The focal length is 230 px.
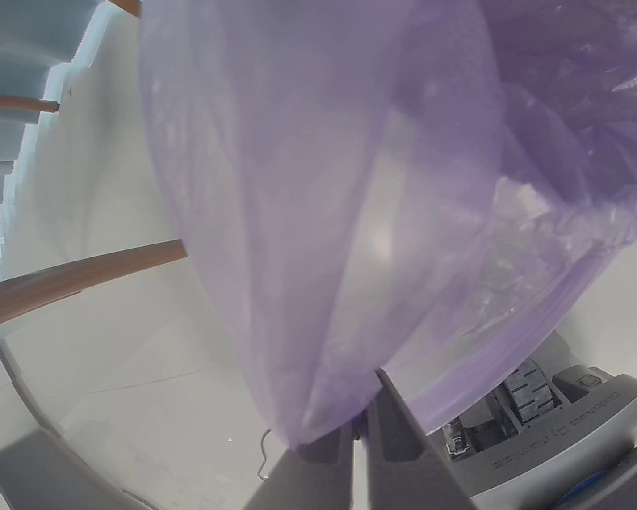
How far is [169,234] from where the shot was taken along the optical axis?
1.133ft

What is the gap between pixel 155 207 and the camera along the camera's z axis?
1.096 ft

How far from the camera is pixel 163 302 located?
0.381 meters

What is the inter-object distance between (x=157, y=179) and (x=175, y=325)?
0.254m

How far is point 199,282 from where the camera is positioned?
0.355m

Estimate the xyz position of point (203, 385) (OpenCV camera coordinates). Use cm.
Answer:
(-24.9, 27.2, 43.4)

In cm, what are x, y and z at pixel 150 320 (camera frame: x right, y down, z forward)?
(-33.3, 12.6, 40.0)

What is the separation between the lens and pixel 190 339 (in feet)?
1.309

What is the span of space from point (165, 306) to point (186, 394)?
0.233 meters

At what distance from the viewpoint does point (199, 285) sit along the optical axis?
35.7 centimetres

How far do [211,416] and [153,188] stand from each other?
0.496m

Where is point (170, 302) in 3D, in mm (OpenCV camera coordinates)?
(-264, 84, 379)

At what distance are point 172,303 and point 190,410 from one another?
11.81 inches

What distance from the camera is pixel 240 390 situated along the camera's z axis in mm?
424

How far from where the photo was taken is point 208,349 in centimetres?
39.9

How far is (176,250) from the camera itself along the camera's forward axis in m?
0.292
